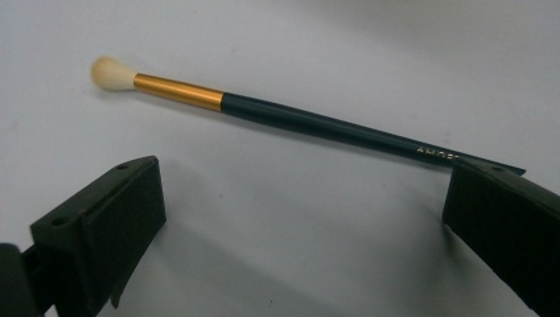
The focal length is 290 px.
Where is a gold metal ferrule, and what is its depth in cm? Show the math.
Position in the image: (202, 97)
Endpoints: (133, 80), (219, 101)
Size in the image = sqrt((219 - 133)**2 + (101 - 80)**2) = 89 px
Physical size ~ 3.3 cm
Depth = focal length * physical size / size in the image = 290 * 3.3 / 89 = 10.8 cm
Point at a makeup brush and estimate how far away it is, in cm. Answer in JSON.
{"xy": [115, 77], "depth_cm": 10.4}
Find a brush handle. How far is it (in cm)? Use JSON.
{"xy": [268, 114], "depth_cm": 10.1}
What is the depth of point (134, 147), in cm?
10.5
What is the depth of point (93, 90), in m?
0.113
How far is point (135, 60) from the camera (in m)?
0.119
